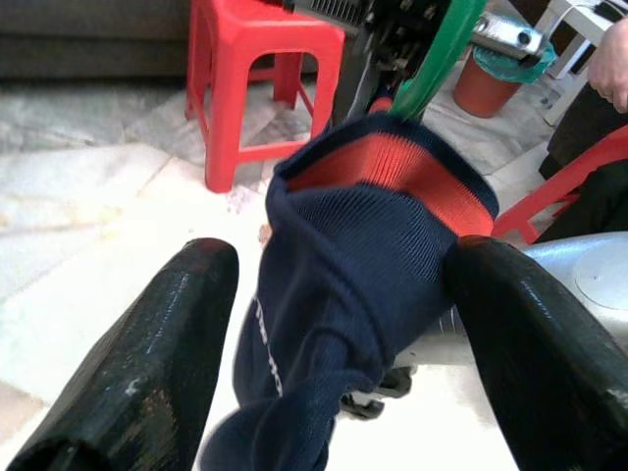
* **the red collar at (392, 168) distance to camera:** 0.114 m
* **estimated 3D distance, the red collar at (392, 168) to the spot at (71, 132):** 1.158 m
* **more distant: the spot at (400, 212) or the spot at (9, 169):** The spot at (9, 169)
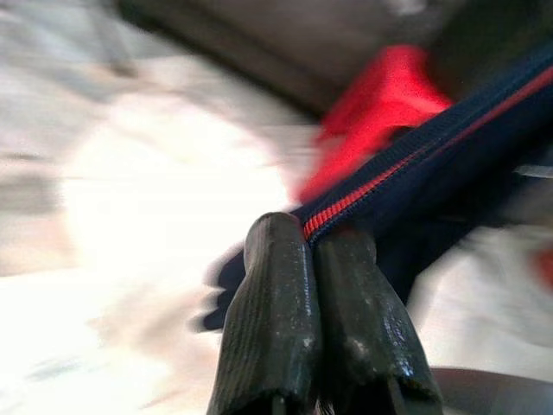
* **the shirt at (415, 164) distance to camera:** 0.081 m
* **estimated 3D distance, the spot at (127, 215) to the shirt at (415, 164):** 0.824 m
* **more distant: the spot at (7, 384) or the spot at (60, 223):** The spot at (60, 223)
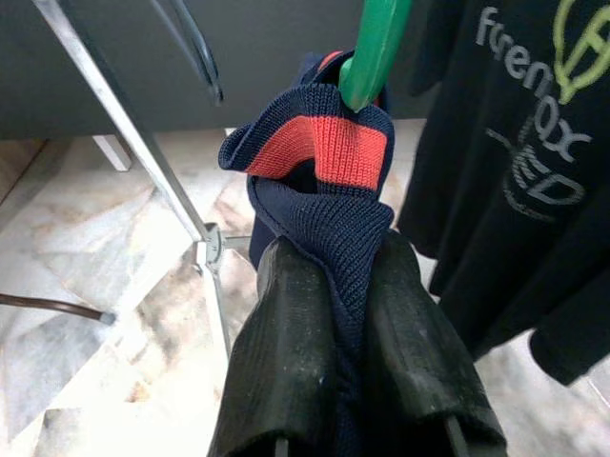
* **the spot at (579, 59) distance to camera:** 0.296 m
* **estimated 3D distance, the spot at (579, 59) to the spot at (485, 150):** 0.142 m
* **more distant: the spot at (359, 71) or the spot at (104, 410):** The spot at (104, 410)
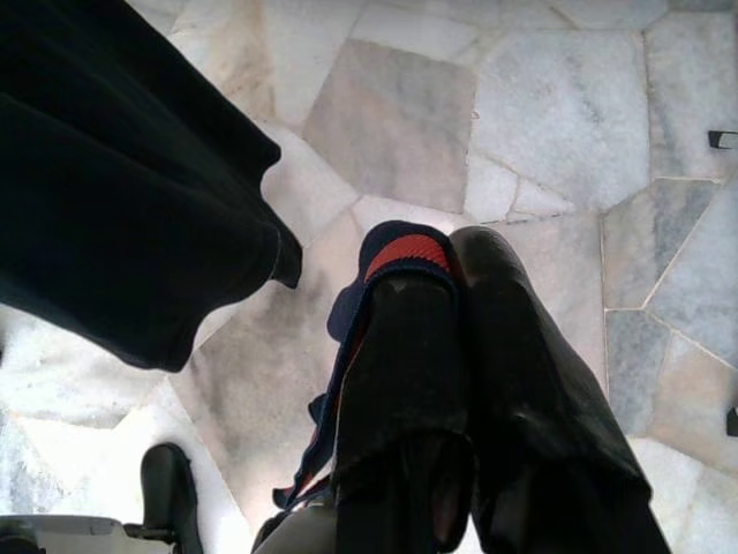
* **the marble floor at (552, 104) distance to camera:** 0.718 m
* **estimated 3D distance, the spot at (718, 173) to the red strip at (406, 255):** 0.802 m
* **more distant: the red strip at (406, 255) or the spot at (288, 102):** The spot at (288, 102)
